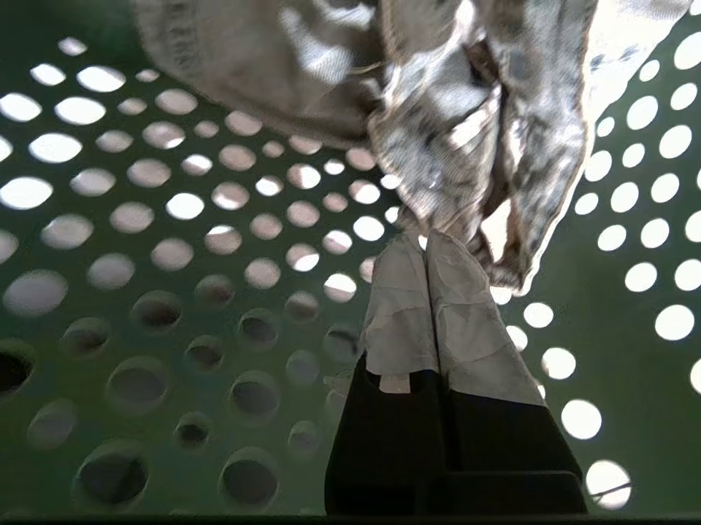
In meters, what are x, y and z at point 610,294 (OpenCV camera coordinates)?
(0.133, 0.016, 0.233)

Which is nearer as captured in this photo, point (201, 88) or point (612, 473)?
point (612, 473)

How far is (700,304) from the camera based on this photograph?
0.651 feet

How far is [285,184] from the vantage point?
10.24 inches

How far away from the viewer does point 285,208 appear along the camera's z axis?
251 mm

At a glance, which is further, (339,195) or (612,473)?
(339,195)

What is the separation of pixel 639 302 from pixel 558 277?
0.140 feet

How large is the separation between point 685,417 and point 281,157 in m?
0.235

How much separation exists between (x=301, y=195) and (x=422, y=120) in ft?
0.252

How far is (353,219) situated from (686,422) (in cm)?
18.4

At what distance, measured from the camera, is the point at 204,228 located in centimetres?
22.4

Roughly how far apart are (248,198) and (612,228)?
0.629 ft

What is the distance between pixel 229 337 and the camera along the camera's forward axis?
19.9cm

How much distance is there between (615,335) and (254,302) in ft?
0.572

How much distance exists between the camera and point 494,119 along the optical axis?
0.742 feet

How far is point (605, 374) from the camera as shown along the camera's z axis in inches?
8.56

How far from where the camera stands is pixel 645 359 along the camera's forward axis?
8.25 inches

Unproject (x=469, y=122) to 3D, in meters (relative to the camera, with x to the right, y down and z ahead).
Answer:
(0.058, -0.069, 0.227)

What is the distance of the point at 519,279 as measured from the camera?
248 millimetres

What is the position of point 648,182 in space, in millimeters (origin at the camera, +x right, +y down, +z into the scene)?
(151, -41, 227)

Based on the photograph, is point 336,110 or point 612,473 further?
point 336,110
